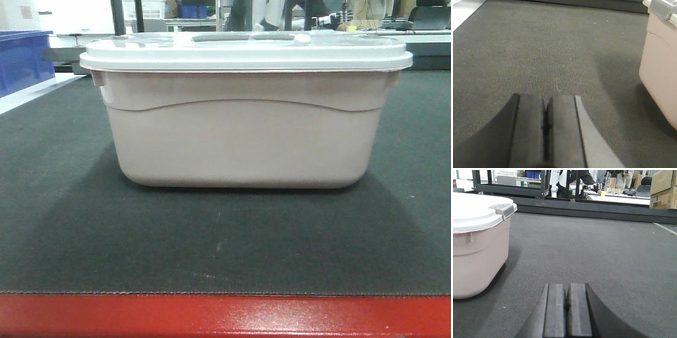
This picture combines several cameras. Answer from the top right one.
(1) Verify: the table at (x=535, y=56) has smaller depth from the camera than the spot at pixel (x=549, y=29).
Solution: Yes
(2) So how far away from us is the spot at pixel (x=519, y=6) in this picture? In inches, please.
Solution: Approximately 37.7 in
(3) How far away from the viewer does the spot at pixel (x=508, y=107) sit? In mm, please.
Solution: Approximately 99 mm
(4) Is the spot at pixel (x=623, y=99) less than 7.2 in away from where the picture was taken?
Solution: No
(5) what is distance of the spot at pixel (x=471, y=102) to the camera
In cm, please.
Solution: Approximately 37.3 cm
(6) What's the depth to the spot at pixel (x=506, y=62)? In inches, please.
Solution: Approximately 19.9 in
